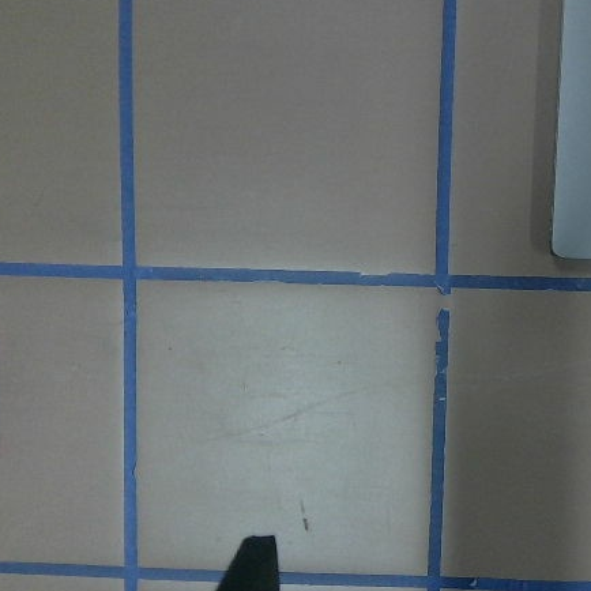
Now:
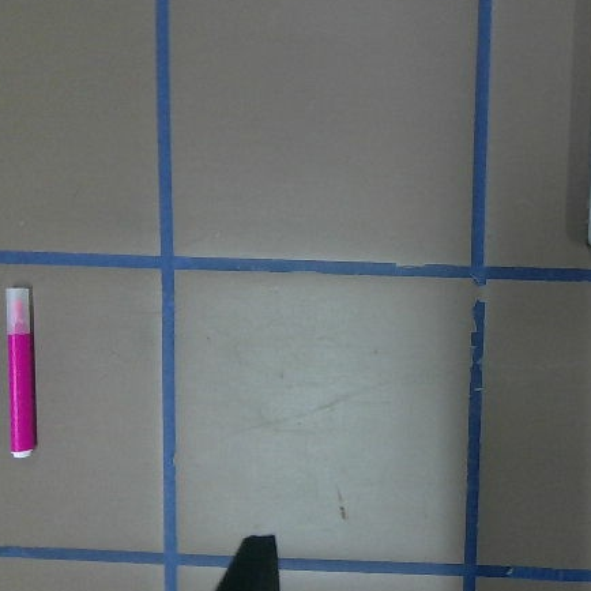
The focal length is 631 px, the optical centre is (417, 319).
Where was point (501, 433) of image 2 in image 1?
[467, 443]
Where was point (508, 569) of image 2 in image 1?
[472, 581]
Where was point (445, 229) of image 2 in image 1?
[409, 238]
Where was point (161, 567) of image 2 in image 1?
[121, 580]
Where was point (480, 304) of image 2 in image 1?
[444, 313]
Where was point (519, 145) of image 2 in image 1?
[482, 154]
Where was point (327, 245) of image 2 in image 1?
[290, 254]
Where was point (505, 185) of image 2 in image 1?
[469, 194]
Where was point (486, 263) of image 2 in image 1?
[451, 272]
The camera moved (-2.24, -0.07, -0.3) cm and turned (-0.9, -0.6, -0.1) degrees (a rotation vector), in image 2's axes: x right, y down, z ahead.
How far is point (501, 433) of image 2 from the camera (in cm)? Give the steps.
In image 1: (467, 443)
Lens distortion: small
Corrected for the turn = (467, 443) rotated by (0.9, 0.6, 0.1) degrees = (473, 433)
Parallax in x = 473 - 501 = -28 px
Pixels from centre = 473 - 417 = 56 px
Depth = (focal length × move right - pixels from centre × move ahead) / parallax = (631 × (-2.24) - 56 × (-0.3)) / (-28) = (-1413.44 - (-16.8)) / (-28) = -1396.64 / (-28) = 49.9 cm
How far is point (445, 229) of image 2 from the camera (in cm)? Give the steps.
In image 1: (409, 238)
Lens distortion: small
Corrected for the turn = (409, 238) rotated by (0.9, 0.6, 0.1) degrees = (416, 228)
Parallax in x = 416 - 445 = -29 px
Pixels from centre = 416 - 417 = -1 px
Depth = (focal length × move right - pixels from centre × move ahead) / parallax = (631 × (-2.24) - (-1) × (-0.3)) / (-29) = (-1413.44 - 0.3) / (-29) = -1413.74 / (-29) = 48.7 cm
